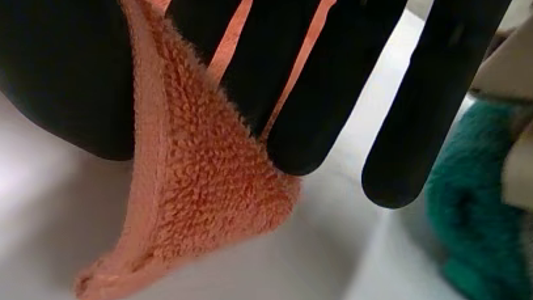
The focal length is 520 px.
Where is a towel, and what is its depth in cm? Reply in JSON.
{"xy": [478, 229], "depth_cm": 17.5}
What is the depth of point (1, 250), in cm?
12.0
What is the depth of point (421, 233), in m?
0.202
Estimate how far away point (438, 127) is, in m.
0.118
